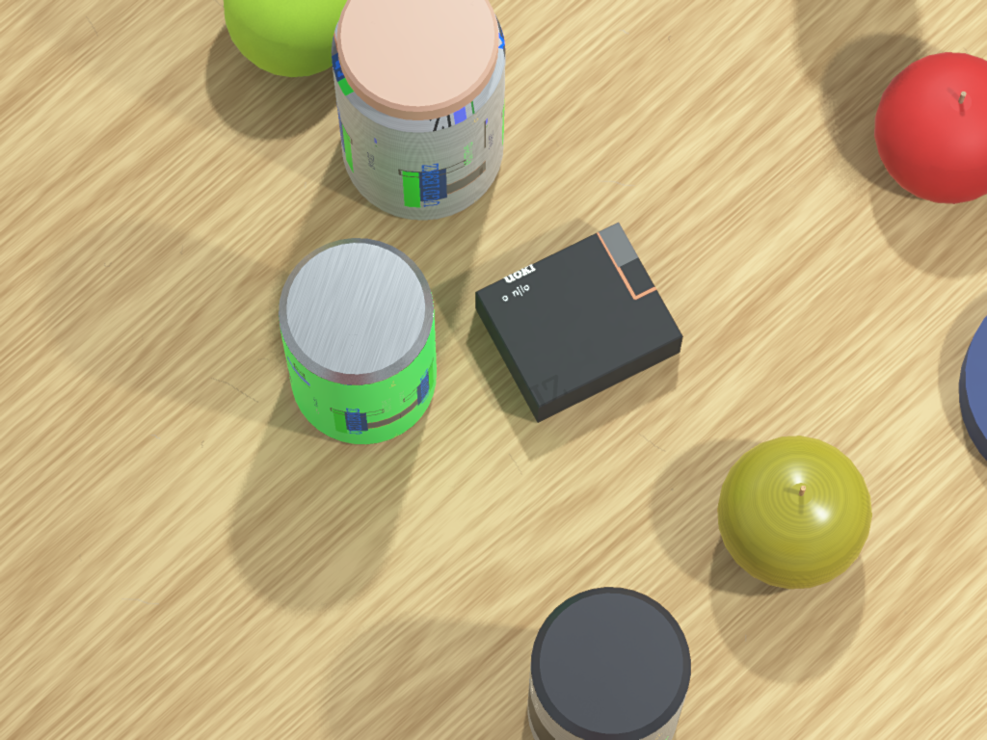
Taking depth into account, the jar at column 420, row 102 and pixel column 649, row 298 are 0.17 m apart.
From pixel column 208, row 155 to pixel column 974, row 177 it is 0.39 m.
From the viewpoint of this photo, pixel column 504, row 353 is 1.59 m away.
